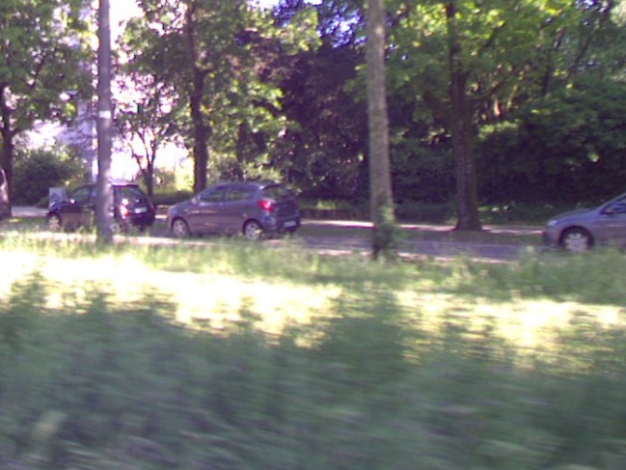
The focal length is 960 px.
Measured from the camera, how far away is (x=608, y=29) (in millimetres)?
33154

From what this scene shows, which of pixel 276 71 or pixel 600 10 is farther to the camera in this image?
pixel 276 71

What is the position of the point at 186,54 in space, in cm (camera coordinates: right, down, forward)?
(-399, -557, 3018)

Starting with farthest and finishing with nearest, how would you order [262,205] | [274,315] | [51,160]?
[51,160] → [262,205] → [274,315]

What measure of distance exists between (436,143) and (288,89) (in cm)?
634

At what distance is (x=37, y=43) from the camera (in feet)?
108

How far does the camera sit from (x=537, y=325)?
9239mm

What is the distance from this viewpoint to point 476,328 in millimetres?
9025

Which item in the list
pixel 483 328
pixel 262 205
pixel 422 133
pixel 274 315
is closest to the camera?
pixel 483 328

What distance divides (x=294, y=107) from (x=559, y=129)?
13281 mm

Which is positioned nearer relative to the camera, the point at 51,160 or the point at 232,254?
the point at 232,254

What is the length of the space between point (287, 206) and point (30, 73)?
1256 cm

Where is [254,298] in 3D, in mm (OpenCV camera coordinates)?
(-633, 641, 10121)

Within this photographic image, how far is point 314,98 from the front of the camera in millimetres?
43570

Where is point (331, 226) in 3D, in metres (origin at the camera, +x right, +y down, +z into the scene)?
(0.50, -0.29, 32.12)

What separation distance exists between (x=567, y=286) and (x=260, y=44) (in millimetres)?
26531

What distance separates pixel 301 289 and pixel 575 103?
71.8 feet

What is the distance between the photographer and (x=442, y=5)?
2520cm

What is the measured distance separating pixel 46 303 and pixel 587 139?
78.7 ft

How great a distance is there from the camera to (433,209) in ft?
108

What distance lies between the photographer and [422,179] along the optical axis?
114 feet

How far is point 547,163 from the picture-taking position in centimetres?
3208

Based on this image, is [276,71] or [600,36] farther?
[276,71]
